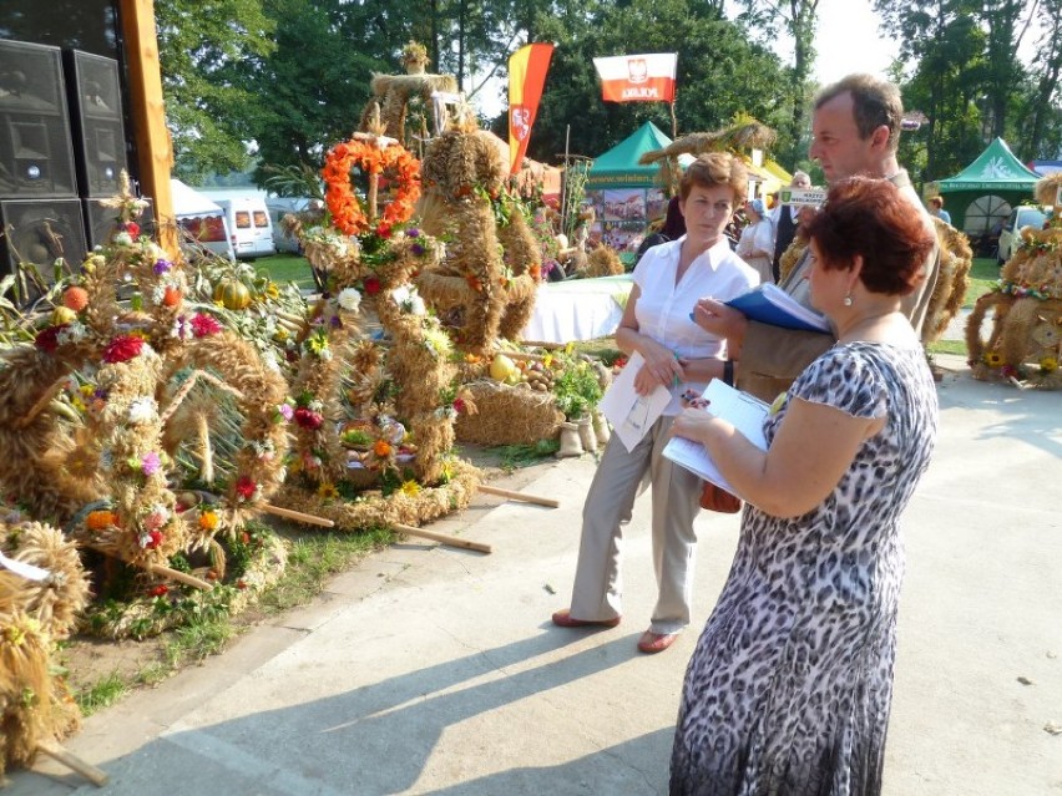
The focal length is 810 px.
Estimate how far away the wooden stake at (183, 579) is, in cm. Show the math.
Endpoints: (146, 565), (214, 588)
True size ≈ 29.7 cm
Size in the image = √((214 - 146)² + (588 - 565)²) = 72 px
Depth = focal length · true size / size in the image = 810 · 29.7 / 72 = 334.1 cm
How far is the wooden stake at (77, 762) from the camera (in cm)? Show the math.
Endpoints: (40, 743), (106, 784)
True size ≈ 24.0 cm
Size in the image = √((106 - 40)² + (784 - 743)²) = 78 px
Depth = focal length · true size / size in the image = 810 · 24.0 / 78 = 249.2 cm
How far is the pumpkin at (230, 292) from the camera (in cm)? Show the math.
Endpoints: (214, 295), (251, 295)
True size ≈ 22.8 cm
Size in the image = 251 - 214 = 37 px
Depth = focal length · true size / size in the image = 810 · 22.8 / 37 = 499.1 cm
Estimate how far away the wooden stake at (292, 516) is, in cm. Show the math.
Endpoints: (260, 508), (334, 527)
True size ≈ 39.5 cm
Size in the image = √((334 - 260)² + (527 - 508)²) = 76 px
Depth = focal length · true size / size in the image = 810 · 39.5 / 76 = 421.0 cm
